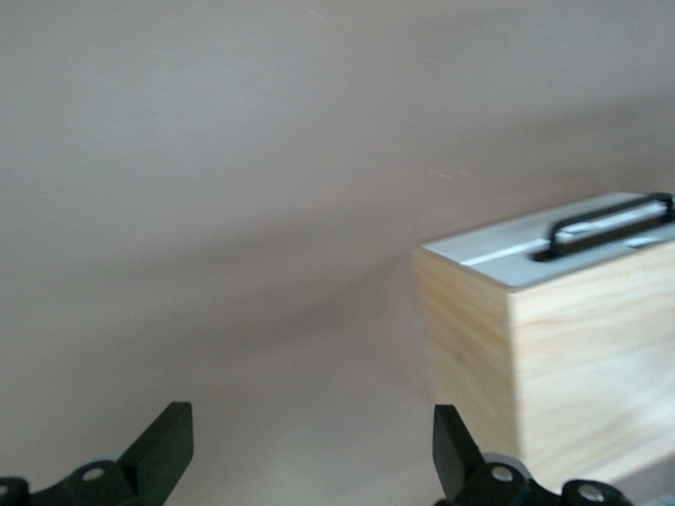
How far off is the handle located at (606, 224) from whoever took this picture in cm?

44.6 centimeters

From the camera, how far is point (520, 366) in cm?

39.1 centimeters

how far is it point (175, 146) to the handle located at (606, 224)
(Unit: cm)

47.6 centimeters

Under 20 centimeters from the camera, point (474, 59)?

nope

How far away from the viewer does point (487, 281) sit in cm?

40.2 centimeters

